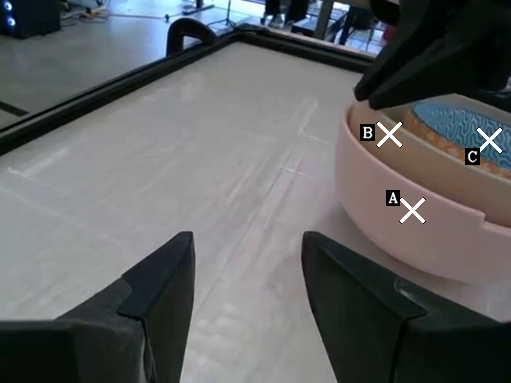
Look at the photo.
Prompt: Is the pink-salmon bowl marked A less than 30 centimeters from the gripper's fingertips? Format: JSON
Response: {"value": true}

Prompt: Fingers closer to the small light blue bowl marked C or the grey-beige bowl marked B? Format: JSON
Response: {"value": "grey-beige bowl"}

